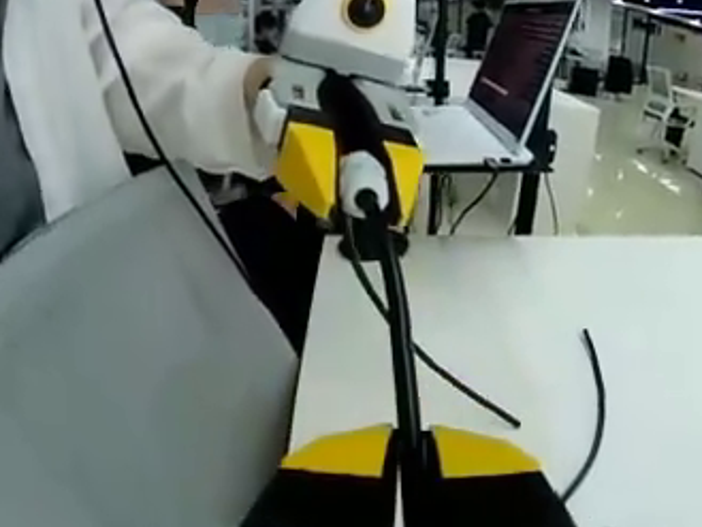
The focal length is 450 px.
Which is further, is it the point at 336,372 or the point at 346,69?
the point at 336,372

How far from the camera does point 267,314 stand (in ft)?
1.469

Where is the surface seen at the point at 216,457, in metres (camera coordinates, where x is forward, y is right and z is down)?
(0.318, -0.108, 0.151)

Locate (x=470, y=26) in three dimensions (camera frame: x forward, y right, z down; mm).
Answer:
(4063, 1178, -2448)

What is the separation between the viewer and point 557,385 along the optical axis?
1.355ft

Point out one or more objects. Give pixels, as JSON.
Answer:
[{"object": "black cable", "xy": [393, 333]}, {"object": "cable gland", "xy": [359, 190]}]

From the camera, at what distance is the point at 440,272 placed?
612 millimetres

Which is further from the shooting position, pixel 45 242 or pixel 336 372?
pixel 336 372

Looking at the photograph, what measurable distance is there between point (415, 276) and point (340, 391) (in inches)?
9.04

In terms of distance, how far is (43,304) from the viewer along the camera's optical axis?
225 millimetres

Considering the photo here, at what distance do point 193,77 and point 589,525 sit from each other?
481 mm

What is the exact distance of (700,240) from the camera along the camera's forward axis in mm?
668

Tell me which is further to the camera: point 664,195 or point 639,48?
point 639,48

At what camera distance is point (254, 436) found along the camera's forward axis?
0.366 metres

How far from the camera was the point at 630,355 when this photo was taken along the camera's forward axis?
437 mm

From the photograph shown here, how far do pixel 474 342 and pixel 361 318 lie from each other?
13.4cm

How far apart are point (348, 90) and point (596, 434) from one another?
361 millimetres

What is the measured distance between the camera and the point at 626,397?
1.256ft
